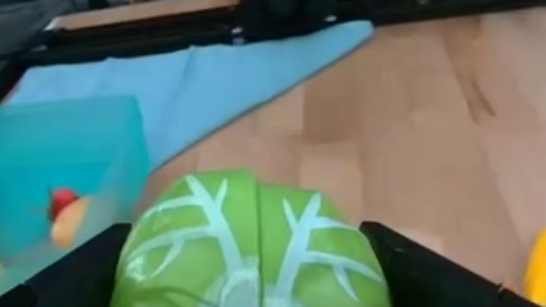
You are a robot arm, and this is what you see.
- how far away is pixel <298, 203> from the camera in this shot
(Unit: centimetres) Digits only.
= 9.0
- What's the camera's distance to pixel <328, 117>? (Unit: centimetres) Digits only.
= 46.3
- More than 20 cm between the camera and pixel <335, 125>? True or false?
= True.
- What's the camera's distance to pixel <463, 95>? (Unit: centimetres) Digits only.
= 45.9
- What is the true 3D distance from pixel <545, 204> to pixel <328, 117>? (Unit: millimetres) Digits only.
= 181
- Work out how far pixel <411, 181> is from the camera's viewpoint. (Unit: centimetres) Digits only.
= 38.7
